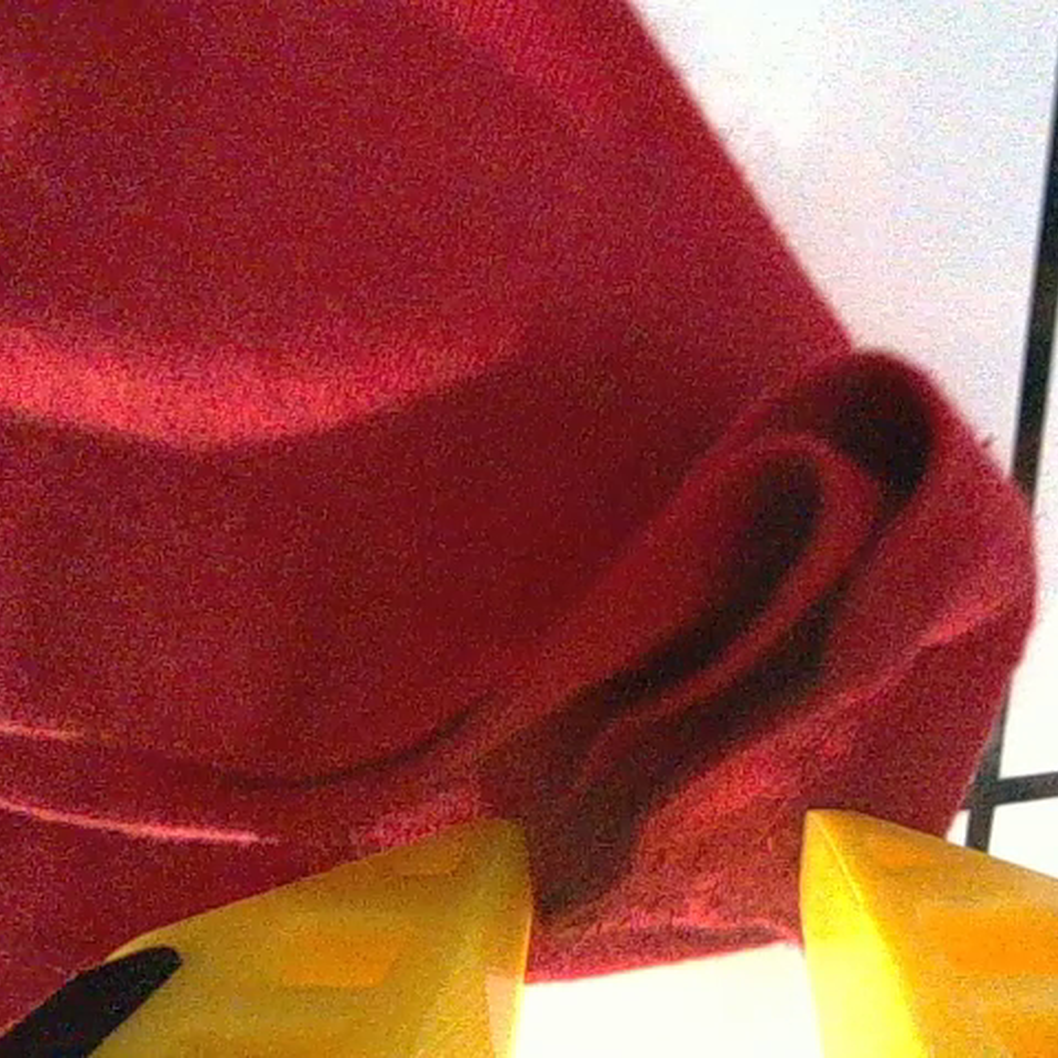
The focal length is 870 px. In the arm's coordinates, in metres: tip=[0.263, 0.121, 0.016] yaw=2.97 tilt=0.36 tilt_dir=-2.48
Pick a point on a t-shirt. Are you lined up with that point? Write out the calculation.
T-shirt: at (384, 331)
Where the gripper would land: (666, 859)
Error right in the image: about -0.025 m
Error up in the image: about 0.056 m
Image right, in the arm's axes = (cos(yaw), sin(yaw)) = (cos(2.97), sin(2.97)) = (-0.985, 0.171)
Image up, in the arm's axes = (-sin(yaw), cos(yaw)) = (-0.171, -0.985)
Move = error right * image right + error up * image up = -0.025 * (-0.985, 0.171) + 0.056 * (-0.171, -0.985) = (0.015, -0.059) m
New position = tip + move = (0.263, 0.121) + (0.015, -0.059) = (0.278, 0.062) m
Length of the move = sqrt(0.015^2 + (-0.059)^2) = 0.061 m
Lined up (within 0.02 m)? 0.061 >= 0.02, so no
